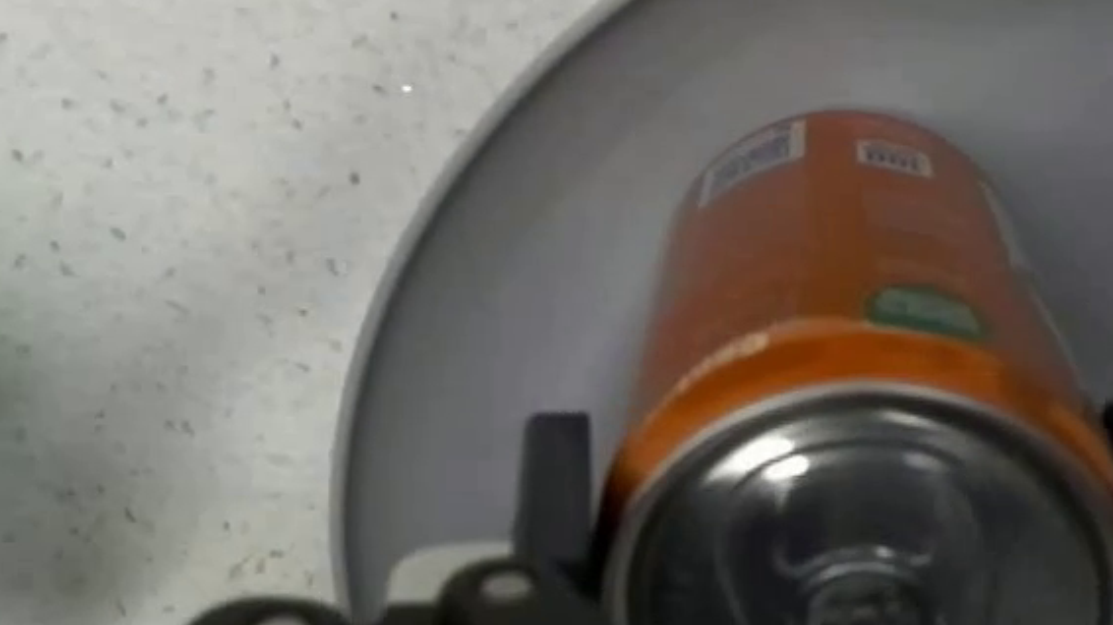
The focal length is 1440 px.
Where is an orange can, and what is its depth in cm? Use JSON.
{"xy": [864, 474], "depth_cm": 14.1}
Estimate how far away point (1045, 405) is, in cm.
14.0
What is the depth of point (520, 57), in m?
0.230
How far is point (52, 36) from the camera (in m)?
0.238
